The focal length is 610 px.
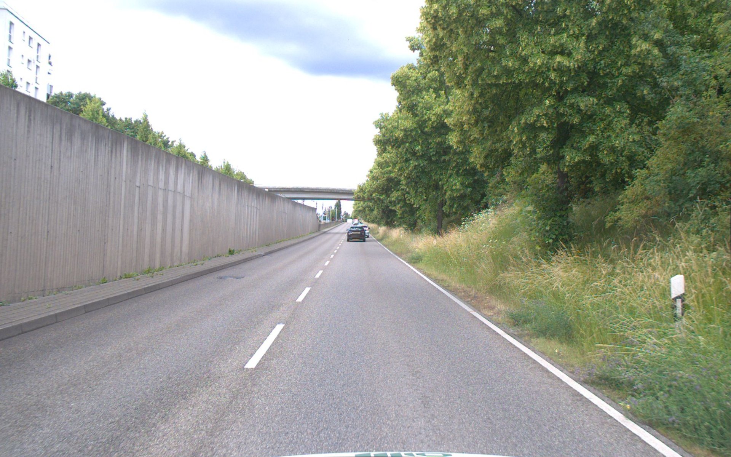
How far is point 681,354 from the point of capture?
5.63 m

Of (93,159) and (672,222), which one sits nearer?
(672,222)

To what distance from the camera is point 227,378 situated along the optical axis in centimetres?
626

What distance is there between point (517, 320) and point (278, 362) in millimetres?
4650

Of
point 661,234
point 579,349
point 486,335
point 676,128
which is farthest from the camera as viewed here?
point 661,234

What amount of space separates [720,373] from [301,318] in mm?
6679

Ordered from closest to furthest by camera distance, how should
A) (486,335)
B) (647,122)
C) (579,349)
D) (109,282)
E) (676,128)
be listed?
(579,349)
(486,335)
(676,128)
(647,122)
(109,282)

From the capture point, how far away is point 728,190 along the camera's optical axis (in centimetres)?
926

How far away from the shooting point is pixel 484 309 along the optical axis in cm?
1180

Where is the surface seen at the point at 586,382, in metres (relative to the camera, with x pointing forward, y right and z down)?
(6.26, 2.19, 1.53)

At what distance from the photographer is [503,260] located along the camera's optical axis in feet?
48.2

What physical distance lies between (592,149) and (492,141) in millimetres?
3714

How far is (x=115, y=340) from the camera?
8.25 metres

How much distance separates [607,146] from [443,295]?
4.80m

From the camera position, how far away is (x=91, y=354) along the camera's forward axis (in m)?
7.36

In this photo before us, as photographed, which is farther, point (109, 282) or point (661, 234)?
point (109, 282)

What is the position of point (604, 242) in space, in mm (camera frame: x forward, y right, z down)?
(12414, 4696, 344)

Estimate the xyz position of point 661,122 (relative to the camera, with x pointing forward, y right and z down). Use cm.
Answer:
(989, 467, -158)

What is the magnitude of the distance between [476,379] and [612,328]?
82.4 inches

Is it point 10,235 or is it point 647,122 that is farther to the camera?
point 647,122

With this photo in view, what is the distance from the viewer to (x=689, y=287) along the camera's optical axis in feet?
21.6

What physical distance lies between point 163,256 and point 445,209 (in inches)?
680

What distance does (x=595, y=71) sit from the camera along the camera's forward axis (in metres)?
12.2
